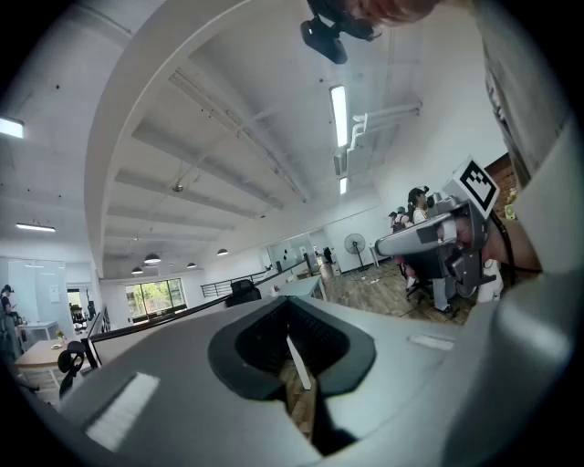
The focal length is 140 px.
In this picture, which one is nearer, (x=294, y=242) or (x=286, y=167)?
(x=286, y=167)

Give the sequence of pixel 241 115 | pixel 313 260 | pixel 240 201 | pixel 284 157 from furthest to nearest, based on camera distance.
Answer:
pixel 313 260, pixel 240 201, pixel 284 157, pixel 241 115

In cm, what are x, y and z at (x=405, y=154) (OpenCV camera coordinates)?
(265.6, -174.7, 232.1)

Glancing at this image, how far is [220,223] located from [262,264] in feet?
8.73

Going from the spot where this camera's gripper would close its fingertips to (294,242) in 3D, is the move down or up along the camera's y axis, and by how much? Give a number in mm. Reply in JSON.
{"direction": "down", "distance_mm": 420}

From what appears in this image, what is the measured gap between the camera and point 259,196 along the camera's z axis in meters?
4.58

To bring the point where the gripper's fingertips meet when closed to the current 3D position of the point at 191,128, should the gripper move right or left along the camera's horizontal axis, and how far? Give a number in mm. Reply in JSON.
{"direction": "left", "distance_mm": 1647}

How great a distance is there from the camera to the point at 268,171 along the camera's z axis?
3574 millimetres

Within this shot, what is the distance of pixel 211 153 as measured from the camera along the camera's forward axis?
7.940 feet

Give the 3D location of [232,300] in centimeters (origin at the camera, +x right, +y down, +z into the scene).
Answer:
(-65.2, 80.5, 143.7)

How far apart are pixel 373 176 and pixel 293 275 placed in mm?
4597

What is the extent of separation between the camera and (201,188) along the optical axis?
343.2 centimetres

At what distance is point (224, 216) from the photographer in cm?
541.3

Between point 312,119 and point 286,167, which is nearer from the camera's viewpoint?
point 312,119

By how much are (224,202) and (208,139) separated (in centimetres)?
274.0

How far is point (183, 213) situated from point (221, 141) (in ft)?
10.73

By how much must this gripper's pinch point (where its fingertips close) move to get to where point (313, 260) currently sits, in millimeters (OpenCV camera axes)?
(1044, 1174, 5569)

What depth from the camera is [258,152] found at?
2.46m

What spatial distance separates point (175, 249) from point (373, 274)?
8216 millimetres

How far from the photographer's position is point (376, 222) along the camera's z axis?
4.92 metres

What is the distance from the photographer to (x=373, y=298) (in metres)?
2.31

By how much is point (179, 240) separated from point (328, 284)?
622.2 cm

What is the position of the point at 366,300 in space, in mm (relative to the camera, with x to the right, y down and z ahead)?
(1552, 1383, 2363)

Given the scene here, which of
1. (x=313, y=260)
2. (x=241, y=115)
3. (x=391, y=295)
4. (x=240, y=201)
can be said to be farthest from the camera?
(x=313, y=260)

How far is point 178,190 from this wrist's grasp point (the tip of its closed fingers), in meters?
2.76

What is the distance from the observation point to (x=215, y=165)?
9.172 feet

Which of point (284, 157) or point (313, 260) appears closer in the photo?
point (284, 157)
